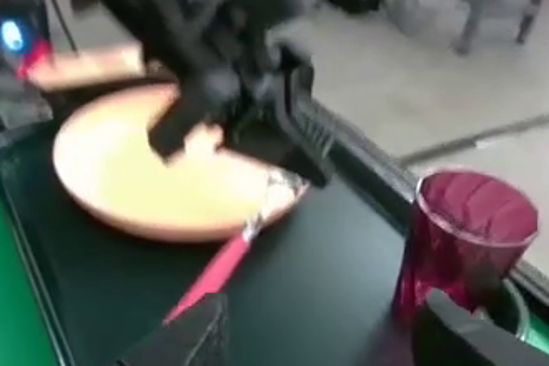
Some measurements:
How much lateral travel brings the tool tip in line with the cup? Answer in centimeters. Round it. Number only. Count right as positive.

11

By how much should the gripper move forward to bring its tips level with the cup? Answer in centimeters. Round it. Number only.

25

